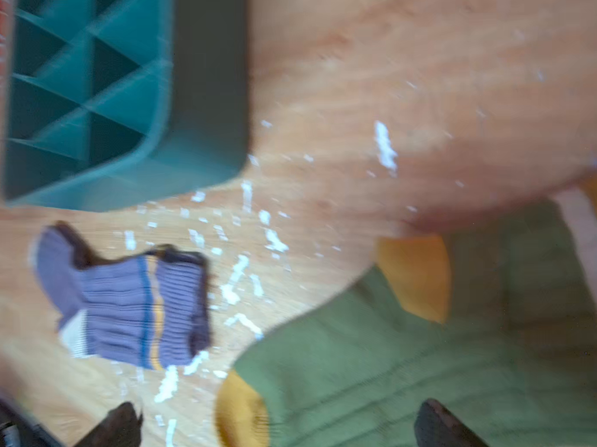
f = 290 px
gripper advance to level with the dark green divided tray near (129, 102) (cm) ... 18.0
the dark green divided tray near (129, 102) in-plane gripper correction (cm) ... 10.9 left, 8.2 up
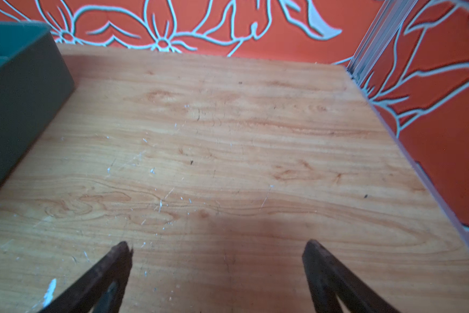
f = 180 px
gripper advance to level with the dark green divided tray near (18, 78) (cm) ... 15.9
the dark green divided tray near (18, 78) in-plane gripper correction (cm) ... 22.6 left, 6.0 up
